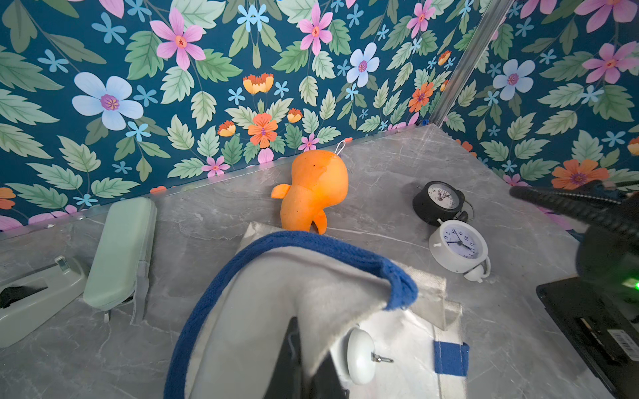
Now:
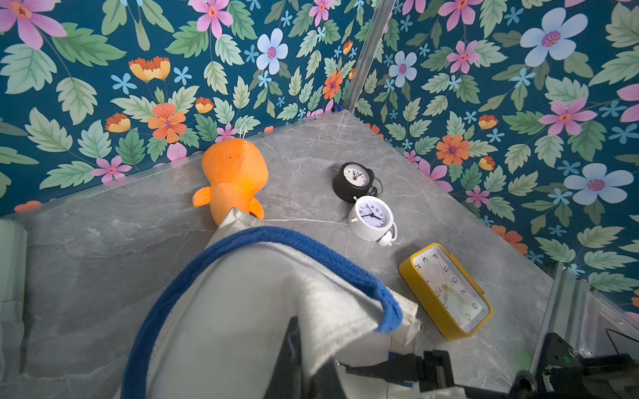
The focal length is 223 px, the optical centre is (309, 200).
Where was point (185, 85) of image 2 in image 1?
[282, 97]
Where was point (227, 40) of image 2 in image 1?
[324, 56]
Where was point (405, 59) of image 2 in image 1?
[517, 68]
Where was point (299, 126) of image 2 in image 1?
[379, 139]
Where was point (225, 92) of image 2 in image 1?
[314, 104]
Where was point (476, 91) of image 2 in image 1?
[628, 106]
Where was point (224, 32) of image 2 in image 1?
[322, 49]
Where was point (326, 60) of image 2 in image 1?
[418, 72]
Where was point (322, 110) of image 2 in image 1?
[406, 123]
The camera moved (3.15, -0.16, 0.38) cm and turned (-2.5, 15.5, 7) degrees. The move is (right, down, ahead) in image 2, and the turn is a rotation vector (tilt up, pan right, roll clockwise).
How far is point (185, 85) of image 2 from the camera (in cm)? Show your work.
Same point in image 1: (282, 97)
Lens distortion: small, but non-square pixels can throw off triangulation
Depth by eye ≈ 42.4 cm
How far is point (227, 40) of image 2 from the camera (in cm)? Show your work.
Same point in image 1: (324, 56)
Lens distortion: small, but non-square pixels can throw off triangulation
Depth by eye ≈ 42.0 cm
